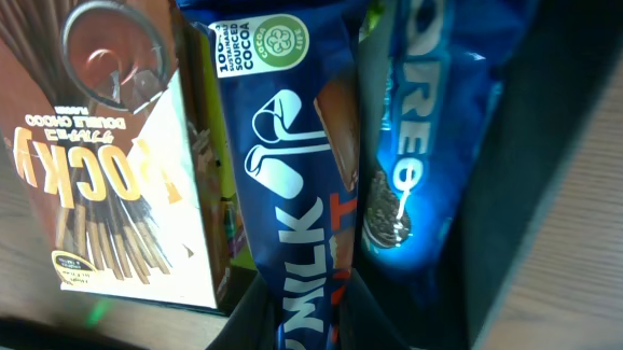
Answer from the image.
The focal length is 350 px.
Which sits closer to the camera, the spot at pixel (81, 312) or the spot at pixel (74, 88), in this frame? Answer: the spot at pixel (74, 88)
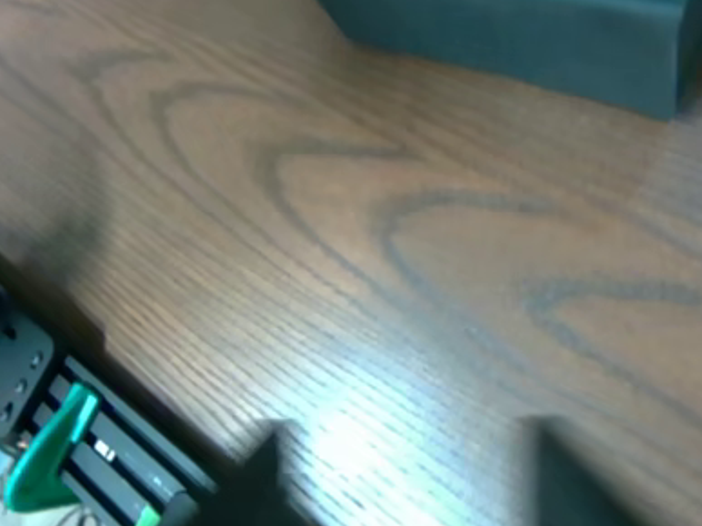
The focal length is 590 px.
Which sits closer to the camera, the spot at pixel (91, 133) or the spot at pixel (430, 253), in this frame? Answer: the spot at pixel (430, 253)
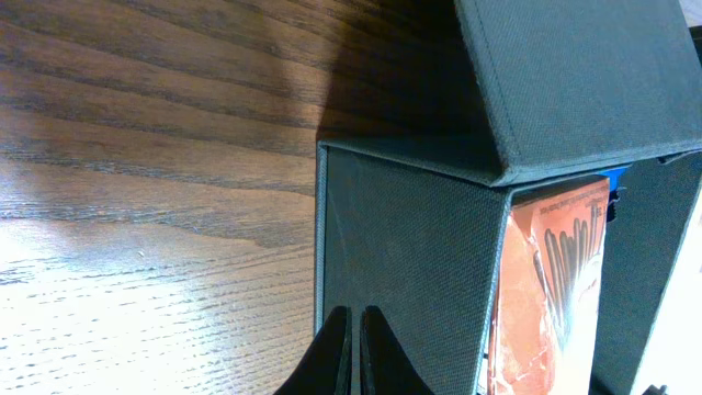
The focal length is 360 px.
Which sits closer to the camera, the spot at pixel (486, 273) or the spot at pixel (649, 243), in this frame? Answer: the spot at pixel (486, 273)
